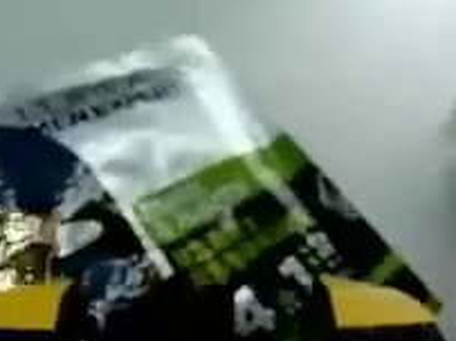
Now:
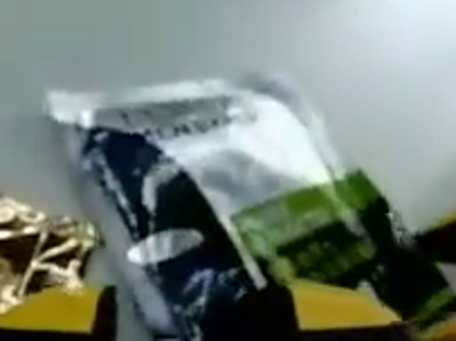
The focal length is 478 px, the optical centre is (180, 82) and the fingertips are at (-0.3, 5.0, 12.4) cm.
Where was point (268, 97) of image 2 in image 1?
[182, 69]
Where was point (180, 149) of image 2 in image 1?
[77, 137]
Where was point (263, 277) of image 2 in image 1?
[169, 264]
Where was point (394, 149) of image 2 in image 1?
[342, 119]
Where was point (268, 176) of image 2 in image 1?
[177, 154]
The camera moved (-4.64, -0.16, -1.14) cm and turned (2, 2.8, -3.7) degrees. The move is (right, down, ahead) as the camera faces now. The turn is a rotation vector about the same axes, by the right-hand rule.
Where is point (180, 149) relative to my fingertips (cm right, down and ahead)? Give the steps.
Same point in image 1: (77, 137)
Lens distortion: small
Corrected for the turn = (77, 137) rotated by (-2, -2.8, 3.7) degrees = (48, 147)
Parallax in x = 48 − 180 = -132 px
Pixels from centre = 48 − 180 = -132 px
Depth = (focal length × move right − pixels from centre × move ahead) ÷ parallax = (478 × (-4.64) − (-132) × (-1.14)) ÷ (-132) = (-2217.92 − 150.48) ÷ (-132) = -2368.4 ÷ (-132) = 17.9 cm
Right of the camera = (x − centre x) × depth ÷ focal length = (180 − 180) × 17.9 ÷ 478 = 0.0 cm
Down from the camera = (y − centre y) × depth ÷ focal length = (149 − 82) × 17.9 ÷ 478 = 2.5 cm
Offset = (right, down, depth) − fingertips = (0.0, 2.5, 17.9) − (-0.3, 5.0, 12.4) = (0.3, -2.5, 5.5) cm
Between the fingers? no
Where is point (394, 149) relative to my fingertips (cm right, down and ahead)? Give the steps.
Same point in image 1: (342, 119)
Lens distortion: too large to triangulate
Estimated depth ≈ 22.3 cm
Right of the camera ≈ 10.8 cm
Down from the camera ≈ 3.4 cm
Offset = (right, down, depth) − fingertips = (10.8, 3.4, 22.3) − (-0.3, 5.0, 12.4) = (11.1, -1.6, 9.9) cm
Between the fingers? no
